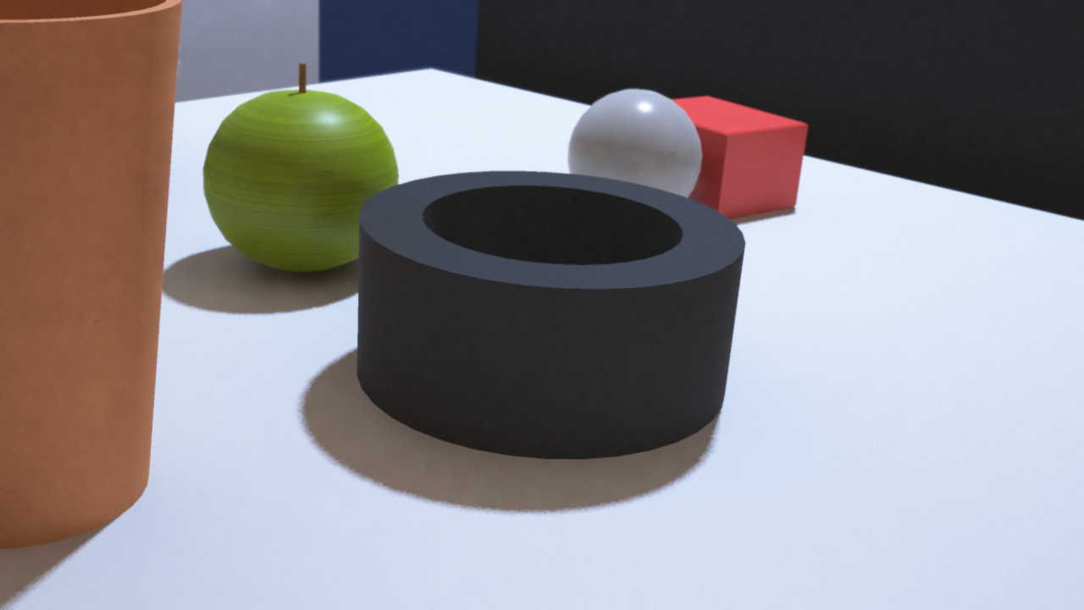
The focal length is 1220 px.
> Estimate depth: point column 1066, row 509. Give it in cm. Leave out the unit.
31.4
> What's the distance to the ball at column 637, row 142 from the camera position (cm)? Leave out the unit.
48.7
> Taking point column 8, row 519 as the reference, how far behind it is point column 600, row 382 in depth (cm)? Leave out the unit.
5.2
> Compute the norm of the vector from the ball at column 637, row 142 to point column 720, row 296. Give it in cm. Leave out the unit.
17.0
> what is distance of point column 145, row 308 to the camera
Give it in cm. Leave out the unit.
26.7
